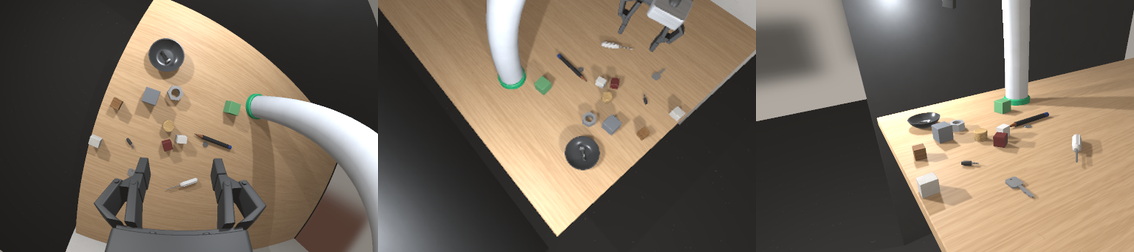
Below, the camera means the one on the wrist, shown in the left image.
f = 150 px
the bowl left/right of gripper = left
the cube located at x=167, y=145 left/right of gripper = left
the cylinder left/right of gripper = left
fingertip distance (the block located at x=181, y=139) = 28.1 cm
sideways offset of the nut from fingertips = left: 0.7 cm
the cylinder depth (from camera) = 42.2 cm
